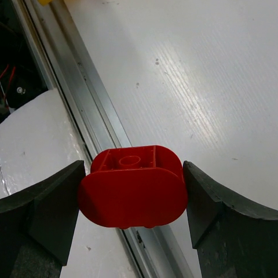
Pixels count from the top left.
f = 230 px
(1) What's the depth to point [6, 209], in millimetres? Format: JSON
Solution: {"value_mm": 71}
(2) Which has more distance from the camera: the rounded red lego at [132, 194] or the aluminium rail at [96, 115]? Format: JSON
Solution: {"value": "aluminium rail"}
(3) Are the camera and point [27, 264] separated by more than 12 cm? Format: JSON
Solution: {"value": false}
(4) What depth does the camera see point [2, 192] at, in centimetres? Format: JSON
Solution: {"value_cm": 36.2}
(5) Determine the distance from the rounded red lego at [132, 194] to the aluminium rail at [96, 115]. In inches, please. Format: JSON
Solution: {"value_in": 9.2}
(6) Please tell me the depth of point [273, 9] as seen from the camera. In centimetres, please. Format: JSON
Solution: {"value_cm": 27.9}
